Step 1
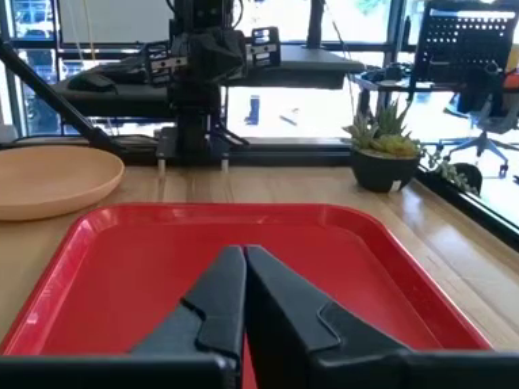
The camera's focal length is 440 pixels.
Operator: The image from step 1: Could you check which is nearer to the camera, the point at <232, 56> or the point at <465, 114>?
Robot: the point at <232, 56>
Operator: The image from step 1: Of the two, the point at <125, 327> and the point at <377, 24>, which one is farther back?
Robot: the point at <377, 24>
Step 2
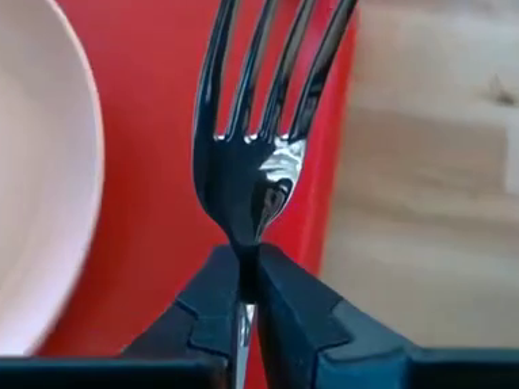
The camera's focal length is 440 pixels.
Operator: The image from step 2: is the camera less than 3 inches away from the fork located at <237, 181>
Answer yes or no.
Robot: no
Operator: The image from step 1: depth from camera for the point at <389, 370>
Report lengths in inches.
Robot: 1.7 inches
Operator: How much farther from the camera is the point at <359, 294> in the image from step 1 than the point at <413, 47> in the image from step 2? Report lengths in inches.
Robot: 7.1 inches
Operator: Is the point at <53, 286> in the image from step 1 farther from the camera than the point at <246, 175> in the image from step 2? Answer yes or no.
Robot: yes
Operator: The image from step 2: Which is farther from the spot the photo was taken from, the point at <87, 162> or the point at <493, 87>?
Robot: the point at <493, 87>
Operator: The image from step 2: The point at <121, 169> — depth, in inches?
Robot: 8.8 inches
